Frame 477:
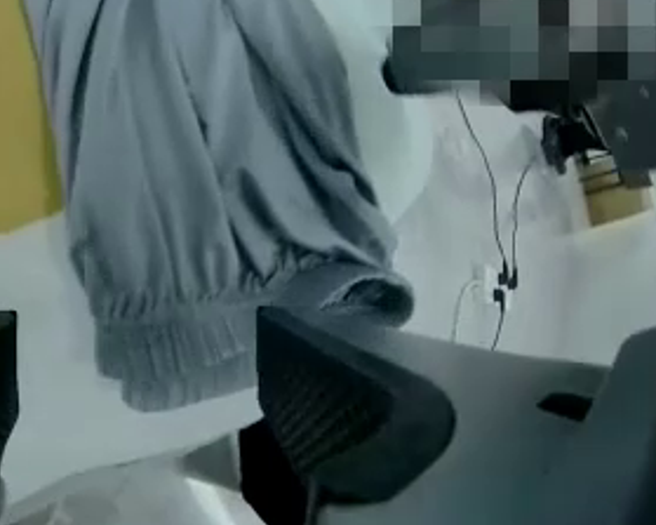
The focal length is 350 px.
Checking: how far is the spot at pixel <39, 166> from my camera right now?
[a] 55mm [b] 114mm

b

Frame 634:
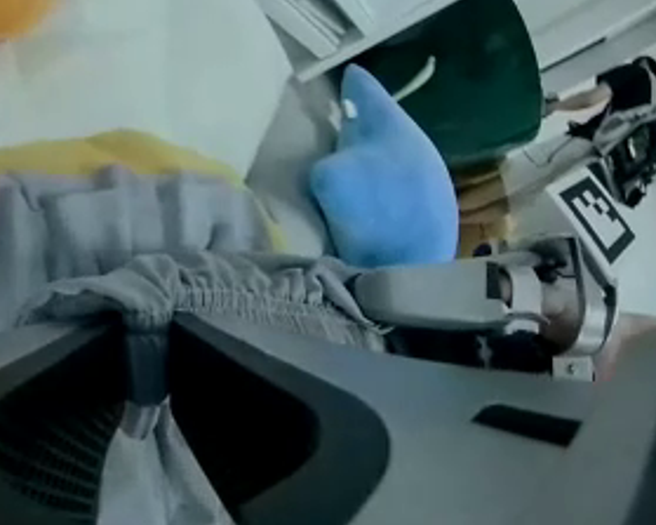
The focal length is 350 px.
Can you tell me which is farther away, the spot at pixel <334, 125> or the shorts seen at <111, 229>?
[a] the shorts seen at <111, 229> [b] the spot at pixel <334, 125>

b

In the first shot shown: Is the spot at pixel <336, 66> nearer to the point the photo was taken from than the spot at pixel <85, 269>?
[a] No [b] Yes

a

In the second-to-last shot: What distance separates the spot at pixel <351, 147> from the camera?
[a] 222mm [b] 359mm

a

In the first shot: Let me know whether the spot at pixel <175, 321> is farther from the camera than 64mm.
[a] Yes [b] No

a

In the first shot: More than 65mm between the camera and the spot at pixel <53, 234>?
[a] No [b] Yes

b

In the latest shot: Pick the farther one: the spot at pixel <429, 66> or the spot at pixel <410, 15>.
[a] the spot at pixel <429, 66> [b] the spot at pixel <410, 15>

a

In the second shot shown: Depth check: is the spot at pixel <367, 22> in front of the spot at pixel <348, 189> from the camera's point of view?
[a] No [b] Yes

a

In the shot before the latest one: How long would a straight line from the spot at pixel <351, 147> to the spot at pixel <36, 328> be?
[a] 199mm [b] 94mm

a

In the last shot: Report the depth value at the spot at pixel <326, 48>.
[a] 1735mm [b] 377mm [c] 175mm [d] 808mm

d

